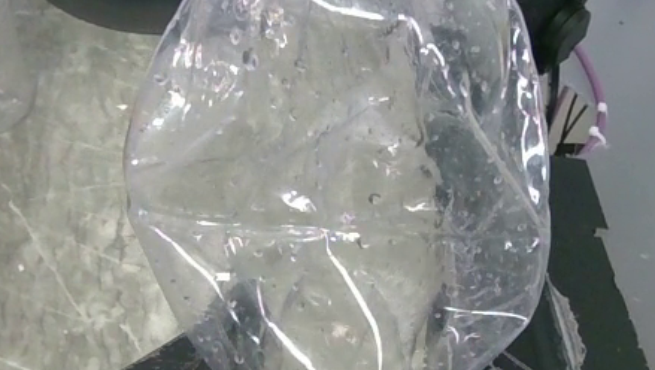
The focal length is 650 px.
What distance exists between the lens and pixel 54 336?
0.34 meters

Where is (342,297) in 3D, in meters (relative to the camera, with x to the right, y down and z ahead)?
(0.002, 0.015, 0.083)

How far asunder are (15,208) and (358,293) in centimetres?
35.9

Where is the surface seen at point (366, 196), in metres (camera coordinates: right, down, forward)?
(0.005, 0.002, 0.084)

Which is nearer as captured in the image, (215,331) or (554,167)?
(215,331)

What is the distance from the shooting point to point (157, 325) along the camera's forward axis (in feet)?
1.17

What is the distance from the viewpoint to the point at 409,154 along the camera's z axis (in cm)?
8.5

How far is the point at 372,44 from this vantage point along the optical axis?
0.274ft

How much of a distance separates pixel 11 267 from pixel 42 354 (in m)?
0.06

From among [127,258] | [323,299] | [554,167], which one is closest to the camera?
[323,299]

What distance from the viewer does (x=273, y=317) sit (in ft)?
0.28

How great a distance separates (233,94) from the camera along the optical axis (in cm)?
8.7

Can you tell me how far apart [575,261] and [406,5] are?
384 millimetres

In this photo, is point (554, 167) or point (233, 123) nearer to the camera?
point (233, 123)

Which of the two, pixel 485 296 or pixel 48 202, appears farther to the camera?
pixel 48 202

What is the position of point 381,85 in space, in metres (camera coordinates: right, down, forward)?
(0.007, -0.013, 0.084)

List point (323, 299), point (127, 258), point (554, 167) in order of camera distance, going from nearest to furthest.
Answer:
1. point (323, 299)
2. point (127, 258)
3. point (554, 167)

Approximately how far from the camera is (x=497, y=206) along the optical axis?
0.09m

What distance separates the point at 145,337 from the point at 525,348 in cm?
22.1

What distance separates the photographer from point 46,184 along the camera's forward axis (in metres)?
0.41

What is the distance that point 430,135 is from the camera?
85mm

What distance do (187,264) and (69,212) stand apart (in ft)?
1.10
